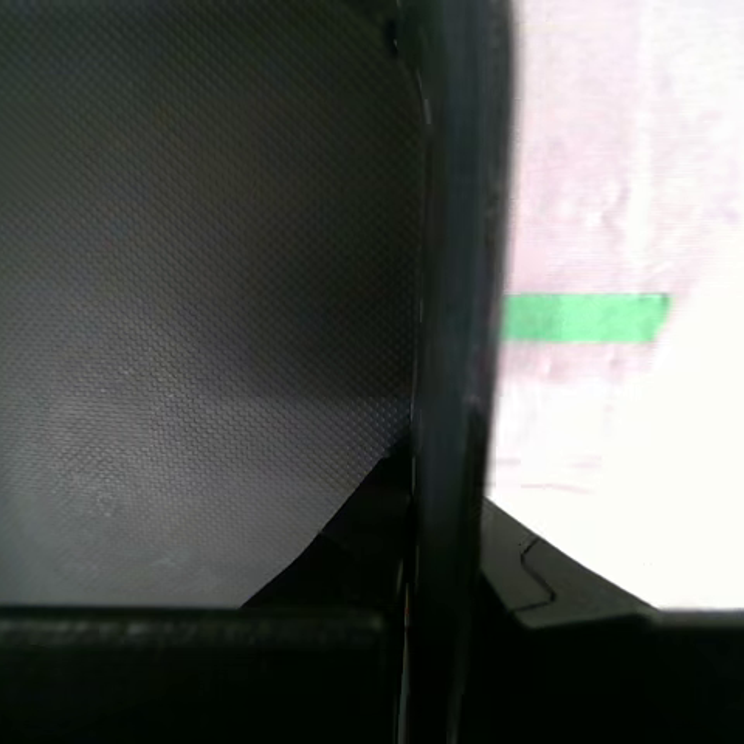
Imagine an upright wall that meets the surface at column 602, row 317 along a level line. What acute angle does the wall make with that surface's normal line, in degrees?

0

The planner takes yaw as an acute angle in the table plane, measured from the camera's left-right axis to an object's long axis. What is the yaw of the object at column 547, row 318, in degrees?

0

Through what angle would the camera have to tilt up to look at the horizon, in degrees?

77

